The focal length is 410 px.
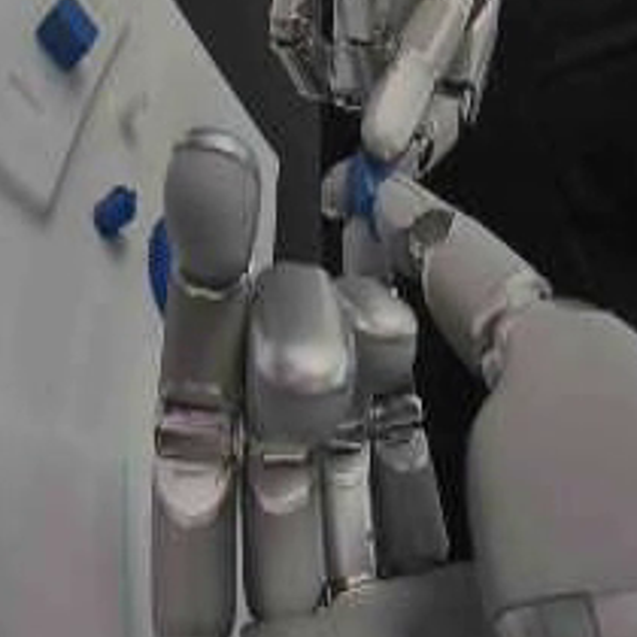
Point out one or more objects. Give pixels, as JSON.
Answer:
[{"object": "gear", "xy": [359, 186]}]

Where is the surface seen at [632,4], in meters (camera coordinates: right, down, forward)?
(0.717, -0.651, 0.689)

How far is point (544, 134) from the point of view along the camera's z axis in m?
0.696

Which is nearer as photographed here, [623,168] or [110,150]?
[110,150]

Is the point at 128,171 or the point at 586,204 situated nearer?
the point at 128,171

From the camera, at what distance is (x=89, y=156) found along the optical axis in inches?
6.83

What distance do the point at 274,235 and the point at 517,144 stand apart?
0.624m

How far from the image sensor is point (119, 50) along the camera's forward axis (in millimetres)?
195

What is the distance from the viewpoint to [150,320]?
0.192 metres

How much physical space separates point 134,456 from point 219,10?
0.279 m

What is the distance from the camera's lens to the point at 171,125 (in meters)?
0.229

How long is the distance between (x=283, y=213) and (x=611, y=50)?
84.6cm

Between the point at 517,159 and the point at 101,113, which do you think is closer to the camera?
the point at 101,113

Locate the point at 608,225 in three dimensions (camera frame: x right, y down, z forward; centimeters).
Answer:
(49.1, -13.6, 57.7)

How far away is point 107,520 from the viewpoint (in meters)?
0.146

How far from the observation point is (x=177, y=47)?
0.243 meters

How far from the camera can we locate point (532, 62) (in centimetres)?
76.9

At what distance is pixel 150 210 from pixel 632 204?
0.732 meters
